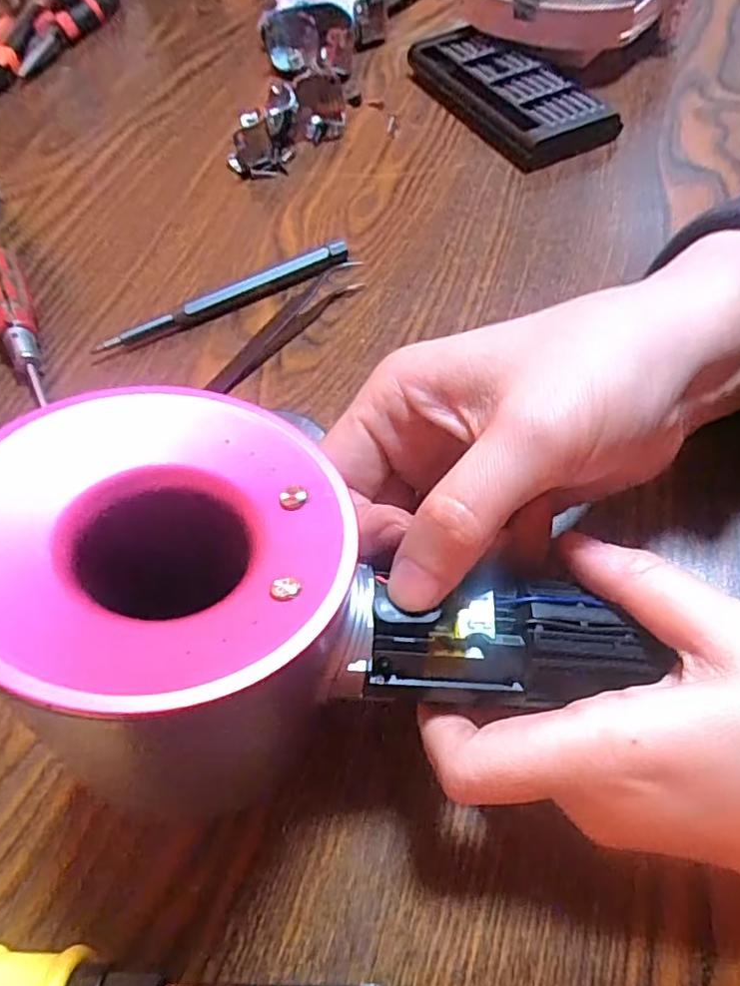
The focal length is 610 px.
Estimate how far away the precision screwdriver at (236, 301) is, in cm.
31.2
